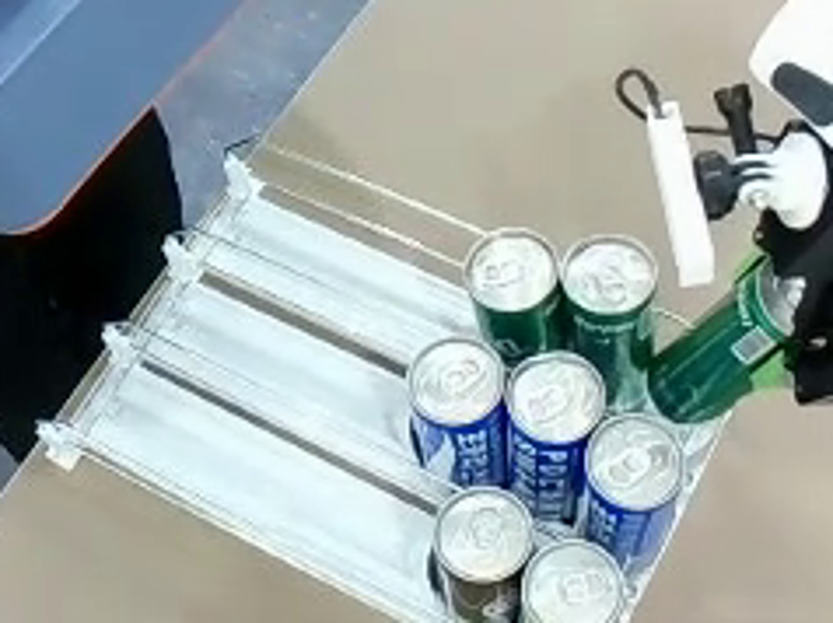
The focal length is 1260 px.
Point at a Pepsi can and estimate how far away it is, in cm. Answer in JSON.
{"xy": [456, 386], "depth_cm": 65.1}
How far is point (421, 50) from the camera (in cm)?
91.0
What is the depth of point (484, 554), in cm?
63.0
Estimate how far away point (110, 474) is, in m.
0.81
